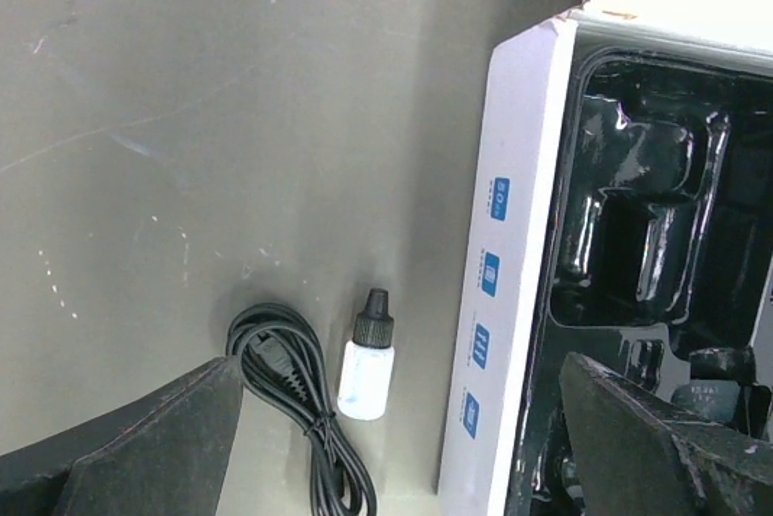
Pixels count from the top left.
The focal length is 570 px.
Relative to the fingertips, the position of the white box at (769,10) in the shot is higher.
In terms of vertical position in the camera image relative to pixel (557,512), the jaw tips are further up.
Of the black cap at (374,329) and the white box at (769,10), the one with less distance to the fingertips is the black cap.
